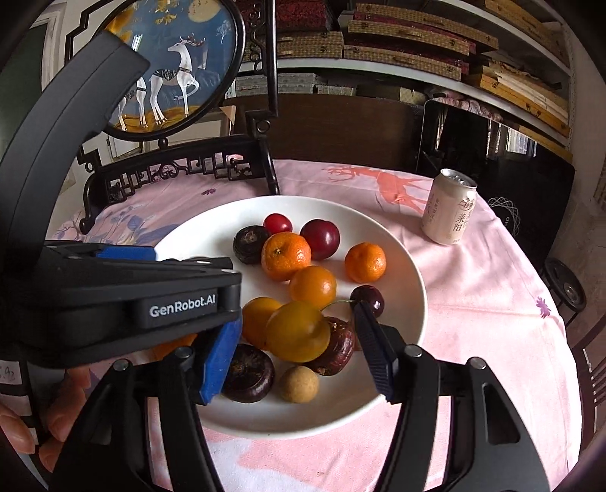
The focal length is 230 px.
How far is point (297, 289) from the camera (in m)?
0.177
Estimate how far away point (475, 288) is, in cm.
19.8
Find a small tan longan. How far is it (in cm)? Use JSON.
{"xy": [299, 383], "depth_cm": 12.2}
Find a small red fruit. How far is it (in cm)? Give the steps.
Pixel: (274, 223)
Endpoints: (263, 225), (290, 221)
Span in the image = sqrt((290 - 263)^2 + (225 - 221)^2) = 27 px
Real span ≈ 2.9 cm
Distance = focal length * real span / span in the image = 230 * 2.9 / 27 = 24.7 cm
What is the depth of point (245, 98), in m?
0.932
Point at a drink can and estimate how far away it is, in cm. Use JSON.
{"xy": [451, 202], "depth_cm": 23.4}
